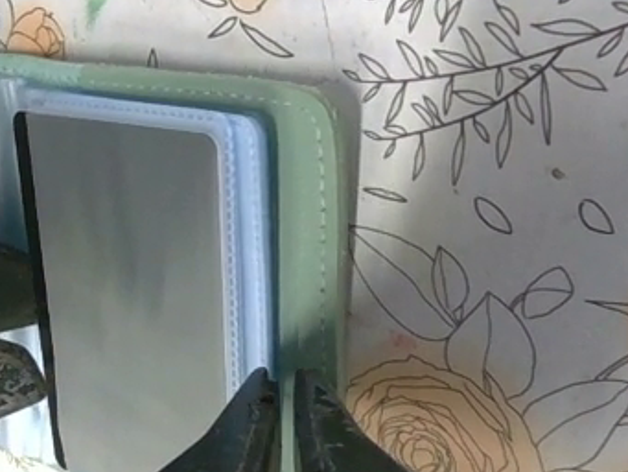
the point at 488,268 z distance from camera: 12.8 centimeters
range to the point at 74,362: 18.9 centimeters
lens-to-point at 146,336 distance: 17.4 centimeters
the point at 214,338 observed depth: 16.5 centimeters
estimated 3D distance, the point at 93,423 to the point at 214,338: 4.8 centimeters
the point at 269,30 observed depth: 13.9 centimeters
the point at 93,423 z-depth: 18.9 centimeters
